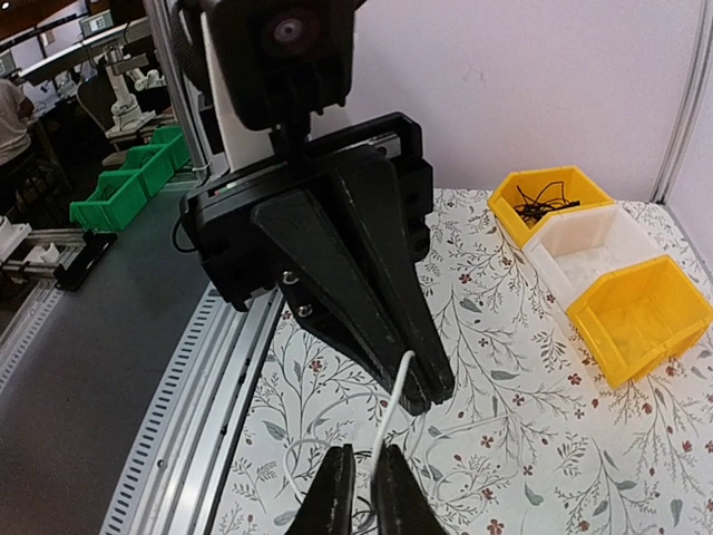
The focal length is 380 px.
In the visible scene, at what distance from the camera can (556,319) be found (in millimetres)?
451

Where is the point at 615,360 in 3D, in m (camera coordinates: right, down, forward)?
(0.289, 0.107, 0.350)

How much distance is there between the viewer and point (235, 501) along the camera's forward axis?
32.4 cm

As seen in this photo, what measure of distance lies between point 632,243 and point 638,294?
0.08 metres

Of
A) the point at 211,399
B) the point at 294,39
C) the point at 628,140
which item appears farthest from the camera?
the point at 628,140

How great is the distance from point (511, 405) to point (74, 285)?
0.74 m

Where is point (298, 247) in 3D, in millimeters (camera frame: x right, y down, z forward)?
(-18, -5, 112)

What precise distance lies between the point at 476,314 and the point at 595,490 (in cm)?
26.4

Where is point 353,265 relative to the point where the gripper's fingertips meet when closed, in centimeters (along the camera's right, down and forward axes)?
(-0.3, -5.2, 1.8)

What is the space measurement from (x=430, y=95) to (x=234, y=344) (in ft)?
1.74

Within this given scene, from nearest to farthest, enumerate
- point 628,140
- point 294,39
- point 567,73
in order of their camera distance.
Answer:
1. point 294,39
2. point 567,73
3. point 628,140

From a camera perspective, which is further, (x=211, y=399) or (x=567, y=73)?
(x=567, y=73)

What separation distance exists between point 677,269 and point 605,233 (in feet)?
0.48

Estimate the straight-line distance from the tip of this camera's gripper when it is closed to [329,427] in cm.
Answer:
31.5

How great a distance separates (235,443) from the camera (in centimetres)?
37.6

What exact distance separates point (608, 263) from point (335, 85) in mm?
567

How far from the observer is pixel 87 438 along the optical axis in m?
0.37

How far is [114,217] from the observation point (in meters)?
0.67

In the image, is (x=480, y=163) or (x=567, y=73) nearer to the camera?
(x=567, y=73)

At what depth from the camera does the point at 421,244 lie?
17.7 cm

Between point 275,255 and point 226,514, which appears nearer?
point 275,255

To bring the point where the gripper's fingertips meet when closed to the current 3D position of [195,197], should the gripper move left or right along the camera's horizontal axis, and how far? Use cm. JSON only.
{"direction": "left", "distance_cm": 6.1}

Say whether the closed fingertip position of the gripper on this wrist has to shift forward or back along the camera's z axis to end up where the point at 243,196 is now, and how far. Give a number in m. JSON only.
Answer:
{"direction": "forward", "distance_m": 0.029}

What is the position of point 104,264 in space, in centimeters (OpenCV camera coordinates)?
(-49.4, 0.0, 62.8)

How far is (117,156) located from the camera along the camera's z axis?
4.246ft

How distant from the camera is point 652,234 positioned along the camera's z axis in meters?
0.55

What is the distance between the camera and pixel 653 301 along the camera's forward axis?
0.43 m
